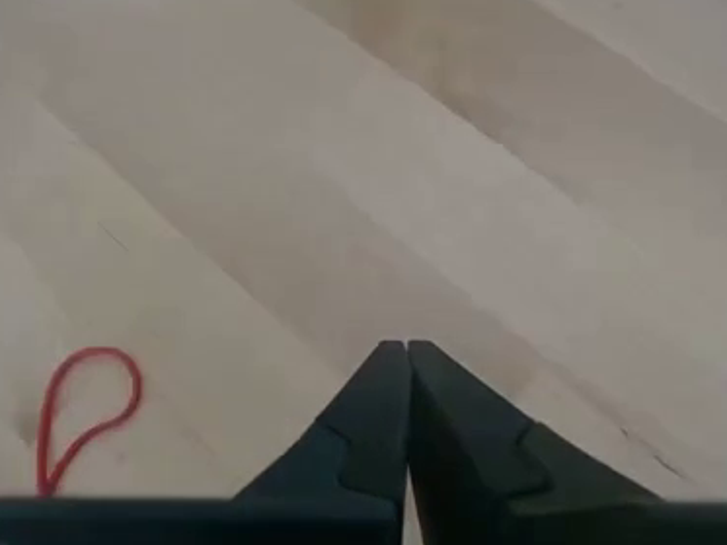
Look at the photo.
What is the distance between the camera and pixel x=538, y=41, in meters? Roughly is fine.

0.22 meters.

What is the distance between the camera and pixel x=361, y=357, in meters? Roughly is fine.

0.21 meters.

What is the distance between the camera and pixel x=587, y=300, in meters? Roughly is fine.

0.20 meters.

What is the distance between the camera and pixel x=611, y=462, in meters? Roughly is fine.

0.19 meters.

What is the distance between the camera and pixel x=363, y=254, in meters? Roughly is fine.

0.21 meters.

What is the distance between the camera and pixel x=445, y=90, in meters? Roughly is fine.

0.22 meters.

